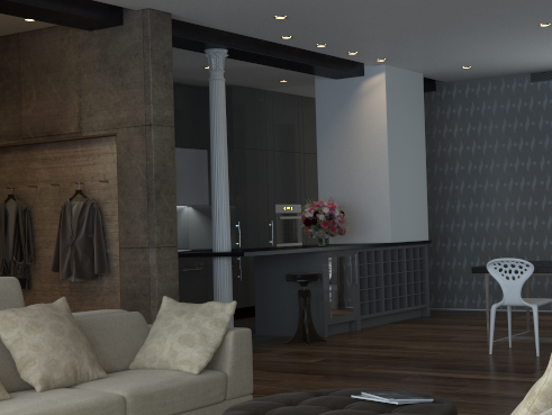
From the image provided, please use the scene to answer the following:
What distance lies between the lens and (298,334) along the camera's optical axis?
9.90 m

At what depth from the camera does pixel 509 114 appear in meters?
12.5

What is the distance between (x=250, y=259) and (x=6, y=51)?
4.66m

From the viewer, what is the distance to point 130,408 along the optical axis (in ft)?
16.2

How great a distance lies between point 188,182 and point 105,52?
4.19 m

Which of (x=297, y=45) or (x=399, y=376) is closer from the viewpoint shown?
(x=399, y=376)

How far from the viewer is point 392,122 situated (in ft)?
37.9

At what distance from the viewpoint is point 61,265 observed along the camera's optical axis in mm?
8902

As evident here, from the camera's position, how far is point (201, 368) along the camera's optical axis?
543cm

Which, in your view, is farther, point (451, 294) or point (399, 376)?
point (451, 294)

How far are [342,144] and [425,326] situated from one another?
239cm

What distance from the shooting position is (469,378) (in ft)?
23.8

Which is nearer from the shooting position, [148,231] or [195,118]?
[148,231]

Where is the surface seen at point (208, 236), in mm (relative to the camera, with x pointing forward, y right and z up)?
(13028, -863, -378)

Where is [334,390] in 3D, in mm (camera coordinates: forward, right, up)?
(4845, 285, -891)

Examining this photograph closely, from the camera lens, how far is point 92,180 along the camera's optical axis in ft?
29.1

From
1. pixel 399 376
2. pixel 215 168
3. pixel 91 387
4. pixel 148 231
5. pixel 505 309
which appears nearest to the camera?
pixel 91 387

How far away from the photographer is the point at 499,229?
12543mm

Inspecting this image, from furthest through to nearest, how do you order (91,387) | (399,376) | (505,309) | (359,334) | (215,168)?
1. (505,309)
2. (359,334)
3. (215,168)
4. (399,376)
5. (91,387)

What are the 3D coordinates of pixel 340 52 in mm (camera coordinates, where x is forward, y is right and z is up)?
(10592, 684, 1652)

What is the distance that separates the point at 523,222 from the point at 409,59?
2.75 meters

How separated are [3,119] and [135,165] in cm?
172

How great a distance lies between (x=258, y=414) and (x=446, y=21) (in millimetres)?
5619
